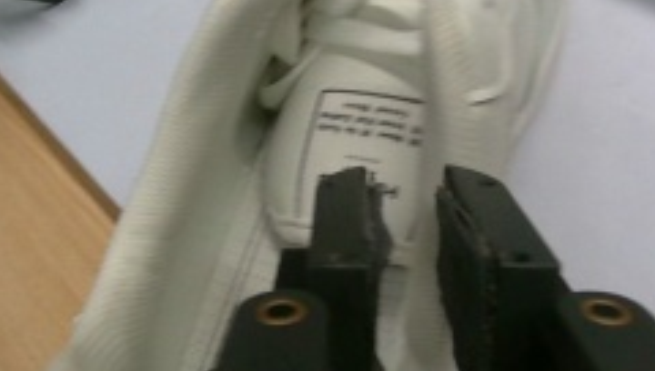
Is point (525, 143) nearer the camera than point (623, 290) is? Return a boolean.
false
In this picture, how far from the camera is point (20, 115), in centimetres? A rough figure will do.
30 centimetres
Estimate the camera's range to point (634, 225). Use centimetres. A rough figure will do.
20 centimetres
